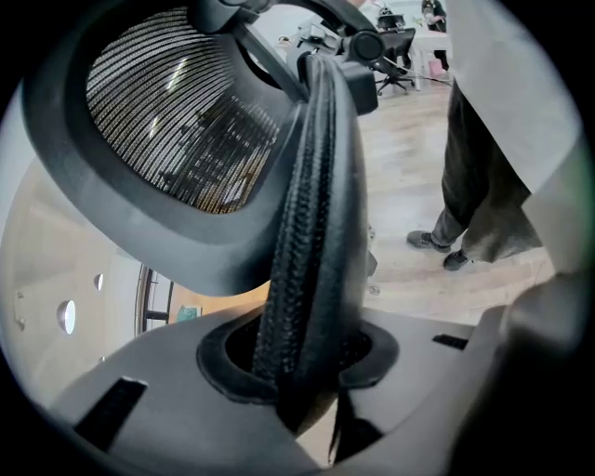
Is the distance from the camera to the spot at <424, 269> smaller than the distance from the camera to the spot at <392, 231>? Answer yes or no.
Yes.

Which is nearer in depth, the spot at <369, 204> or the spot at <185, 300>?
The spot at <185, 300>.

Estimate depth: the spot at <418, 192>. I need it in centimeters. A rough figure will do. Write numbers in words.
Eighty-four centimetres.

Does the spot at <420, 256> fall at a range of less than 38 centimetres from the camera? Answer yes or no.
No.

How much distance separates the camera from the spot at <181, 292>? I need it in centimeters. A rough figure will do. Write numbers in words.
Sixty-six centimetres.

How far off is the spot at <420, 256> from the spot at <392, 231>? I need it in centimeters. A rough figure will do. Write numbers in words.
Twenty-six centimetres.

